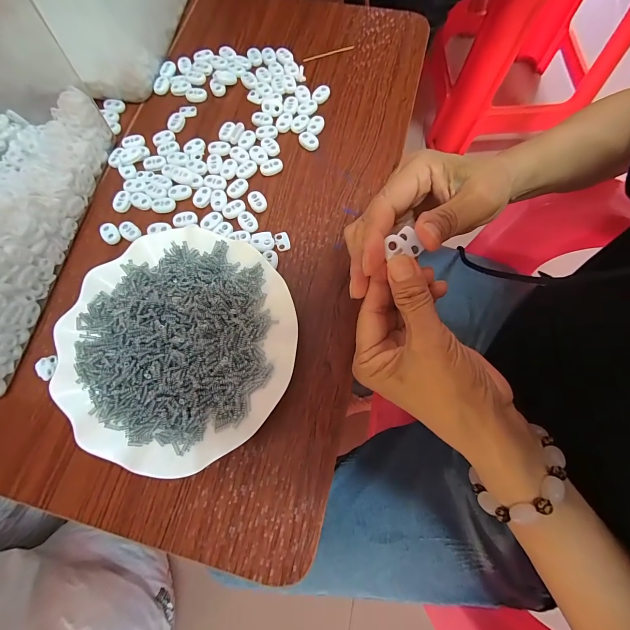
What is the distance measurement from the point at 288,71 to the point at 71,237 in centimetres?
28.1

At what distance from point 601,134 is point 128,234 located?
426 mm

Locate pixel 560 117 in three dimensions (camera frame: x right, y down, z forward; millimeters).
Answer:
(618, -498, 805)

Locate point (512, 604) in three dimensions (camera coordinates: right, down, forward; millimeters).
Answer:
(189, 277, 306)

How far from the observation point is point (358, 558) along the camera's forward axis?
32.2 centimetres

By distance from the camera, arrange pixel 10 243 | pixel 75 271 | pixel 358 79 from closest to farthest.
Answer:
pixel 10 243 → pixel 75 271 → pixel 358 79

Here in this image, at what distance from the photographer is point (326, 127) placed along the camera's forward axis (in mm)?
330

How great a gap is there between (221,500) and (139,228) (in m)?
0.251

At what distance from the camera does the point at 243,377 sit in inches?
9.63

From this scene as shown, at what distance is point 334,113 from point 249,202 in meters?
0.138

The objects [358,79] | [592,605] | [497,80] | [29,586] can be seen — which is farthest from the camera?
[497,80]

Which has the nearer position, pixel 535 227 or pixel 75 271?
pixel 75 271

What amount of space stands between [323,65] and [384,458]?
459 mm

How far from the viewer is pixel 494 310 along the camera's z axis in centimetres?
38.7

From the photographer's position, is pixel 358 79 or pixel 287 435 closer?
pixel 287 435

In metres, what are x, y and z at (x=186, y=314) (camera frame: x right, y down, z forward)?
(-0.105, 0.000, 0.259)

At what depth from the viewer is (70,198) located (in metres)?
0.292

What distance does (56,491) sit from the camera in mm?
244

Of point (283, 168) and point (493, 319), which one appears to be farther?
point (493, 319)

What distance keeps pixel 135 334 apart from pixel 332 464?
0.605ft

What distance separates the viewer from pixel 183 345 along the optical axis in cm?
25.4

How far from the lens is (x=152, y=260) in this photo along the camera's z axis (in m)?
0.274

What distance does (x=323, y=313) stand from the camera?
0.277 m
